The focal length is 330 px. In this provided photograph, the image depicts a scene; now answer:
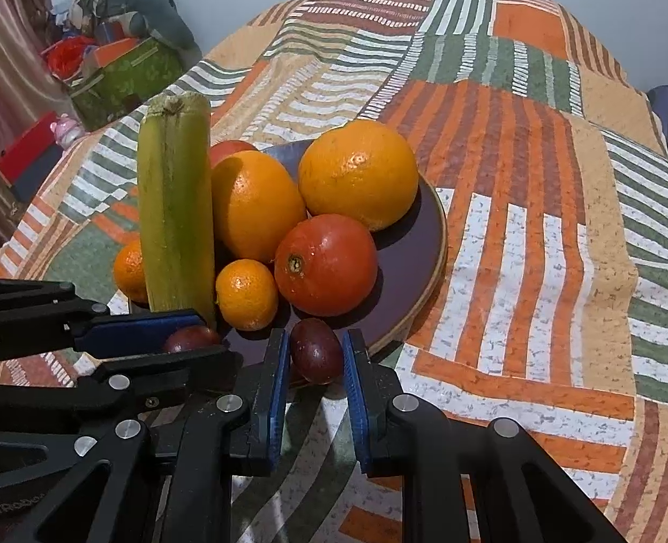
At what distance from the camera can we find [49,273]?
21.0 centimetres

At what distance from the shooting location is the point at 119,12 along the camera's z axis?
90.9 cm

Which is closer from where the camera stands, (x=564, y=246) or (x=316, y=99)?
(x=564, y=246)

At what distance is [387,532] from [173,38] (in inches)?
67.29

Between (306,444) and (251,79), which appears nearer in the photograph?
(306,444)

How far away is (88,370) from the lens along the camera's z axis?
16.1cm

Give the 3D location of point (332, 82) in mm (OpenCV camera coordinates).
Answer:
(1, -201, 314)

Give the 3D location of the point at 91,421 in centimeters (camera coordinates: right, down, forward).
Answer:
(-6.6, 4.2, 6.6)

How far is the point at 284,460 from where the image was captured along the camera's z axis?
12.2cm

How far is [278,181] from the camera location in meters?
0.154

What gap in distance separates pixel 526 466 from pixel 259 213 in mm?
140

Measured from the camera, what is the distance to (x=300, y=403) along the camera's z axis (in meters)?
0.135

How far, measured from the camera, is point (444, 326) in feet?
0.488

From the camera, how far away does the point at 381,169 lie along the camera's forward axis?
153 mm

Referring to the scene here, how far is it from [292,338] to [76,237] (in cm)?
25.0

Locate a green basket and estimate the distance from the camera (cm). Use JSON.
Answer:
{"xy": [124, 71], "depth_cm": 101.4}

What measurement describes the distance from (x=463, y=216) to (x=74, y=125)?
3.391 ft

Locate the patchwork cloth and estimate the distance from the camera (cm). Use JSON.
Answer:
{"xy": [536, 238], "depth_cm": 15.9}

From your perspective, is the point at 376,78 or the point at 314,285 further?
the point at 376,78

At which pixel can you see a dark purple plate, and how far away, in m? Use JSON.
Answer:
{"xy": [423, 226], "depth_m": 0.170}
